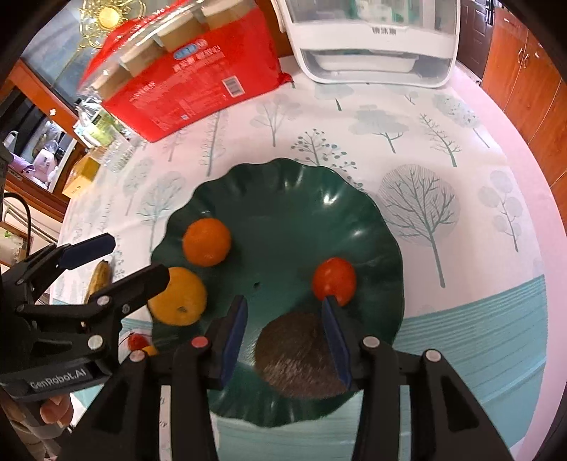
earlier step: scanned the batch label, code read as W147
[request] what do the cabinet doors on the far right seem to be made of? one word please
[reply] wood
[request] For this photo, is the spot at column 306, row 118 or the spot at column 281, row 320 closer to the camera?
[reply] The spot at column 281, row 320 is closest.
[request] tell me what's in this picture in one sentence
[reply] black gripper fingers reach over a dark green scalloped bowl holding a few round orange and red items and a bumpy brown one, on a table with a tree-patterned cloth.
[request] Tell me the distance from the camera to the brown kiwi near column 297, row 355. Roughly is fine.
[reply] Approximately 12 cm.
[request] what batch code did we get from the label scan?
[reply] the batch code was W147.
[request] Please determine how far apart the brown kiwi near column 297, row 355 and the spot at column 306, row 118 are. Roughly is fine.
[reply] Somewhere around 27 cm.
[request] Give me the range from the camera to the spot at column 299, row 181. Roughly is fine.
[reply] That's 19 cm.
